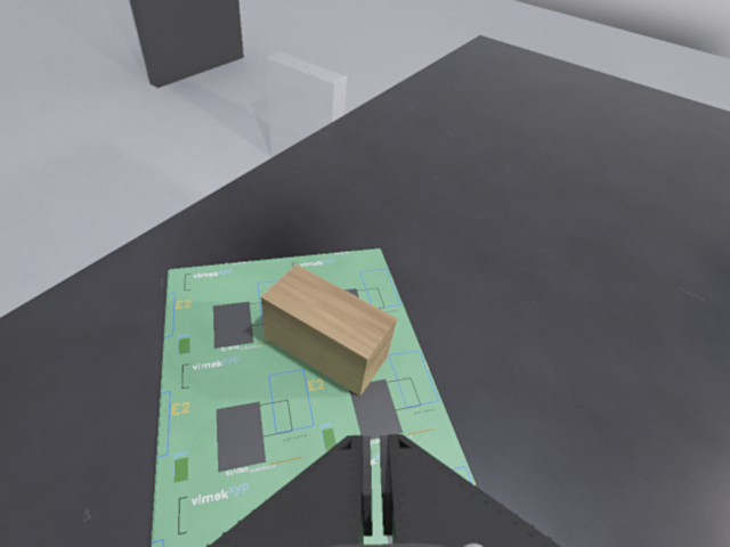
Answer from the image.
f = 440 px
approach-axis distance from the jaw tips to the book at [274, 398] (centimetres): 9
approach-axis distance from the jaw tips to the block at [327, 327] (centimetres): 9
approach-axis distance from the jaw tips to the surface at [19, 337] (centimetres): 12
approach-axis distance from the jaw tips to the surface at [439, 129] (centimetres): 41
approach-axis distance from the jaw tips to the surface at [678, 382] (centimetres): 14
